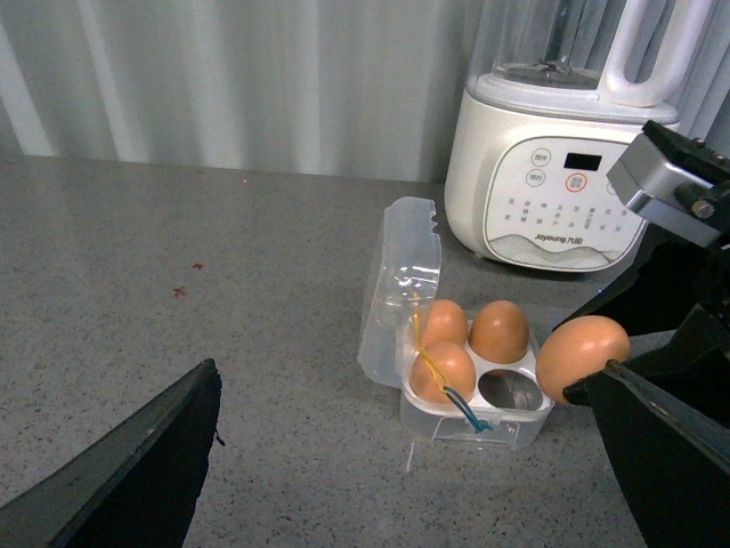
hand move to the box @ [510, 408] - right: 9 cm; down: 16 cm; forward: 15 cm
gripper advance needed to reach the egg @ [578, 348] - 11 cm
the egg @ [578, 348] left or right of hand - right
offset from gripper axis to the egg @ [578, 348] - right: 10 cm; down: 8 cm
